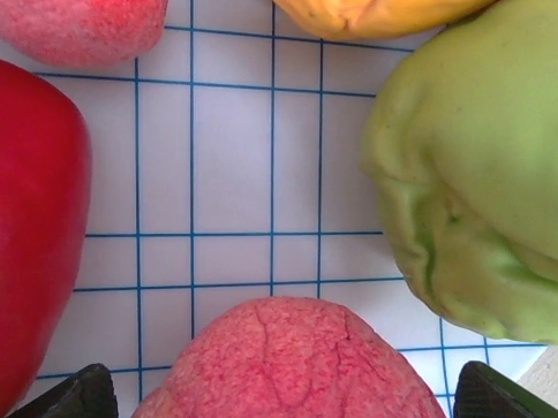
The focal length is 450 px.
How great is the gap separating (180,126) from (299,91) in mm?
30

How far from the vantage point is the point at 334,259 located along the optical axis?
0.116 m

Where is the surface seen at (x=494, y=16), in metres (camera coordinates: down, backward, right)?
(-0.032, -0.076, 0.036)

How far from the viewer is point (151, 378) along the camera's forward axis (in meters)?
0.106

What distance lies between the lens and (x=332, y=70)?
11.5cm

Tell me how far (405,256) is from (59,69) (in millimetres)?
86

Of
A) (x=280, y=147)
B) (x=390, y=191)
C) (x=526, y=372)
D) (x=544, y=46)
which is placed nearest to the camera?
(x=544, y=46)

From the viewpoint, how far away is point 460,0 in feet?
0.254

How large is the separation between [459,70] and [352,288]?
0.062 meters

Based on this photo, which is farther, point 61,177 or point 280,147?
point 280,147

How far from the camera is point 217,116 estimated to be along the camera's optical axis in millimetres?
109

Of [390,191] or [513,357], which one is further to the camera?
[513,357]

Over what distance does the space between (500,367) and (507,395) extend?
5.7 cm

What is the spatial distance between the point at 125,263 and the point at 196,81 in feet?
0.150

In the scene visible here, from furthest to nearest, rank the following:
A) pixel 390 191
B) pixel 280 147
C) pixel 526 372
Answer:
1. pixel 526 372
2. pixel 280 147
3. pixel 390 191

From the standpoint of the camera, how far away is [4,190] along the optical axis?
0.068 metres

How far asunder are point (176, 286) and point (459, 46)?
3.05 inches

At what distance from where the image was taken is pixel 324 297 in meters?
0.116

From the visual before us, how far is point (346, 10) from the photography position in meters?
0.083

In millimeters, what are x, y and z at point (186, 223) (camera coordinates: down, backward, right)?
(4, -107, -22)

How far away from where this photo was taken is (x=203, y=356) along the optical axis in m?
0.072

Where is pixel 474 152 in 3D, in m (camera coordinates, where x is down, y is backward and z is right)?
(-0.009, -0.069, 0.030)
